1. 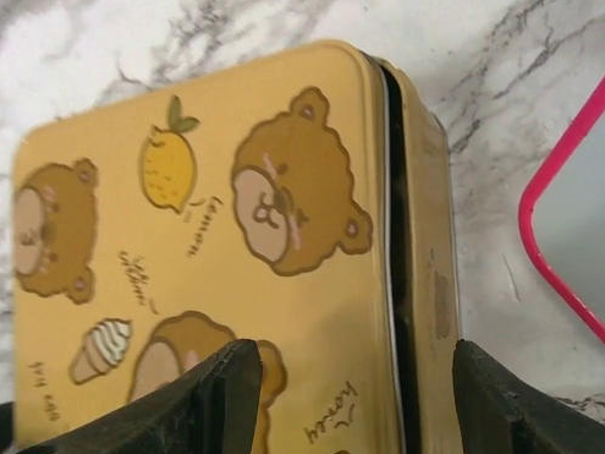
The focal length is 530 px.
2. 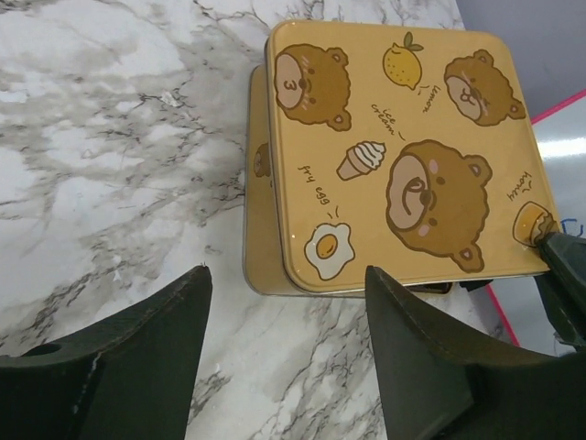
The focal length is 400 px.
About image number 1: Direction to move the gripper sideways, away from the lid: right.
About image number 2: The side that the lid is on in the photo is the right.
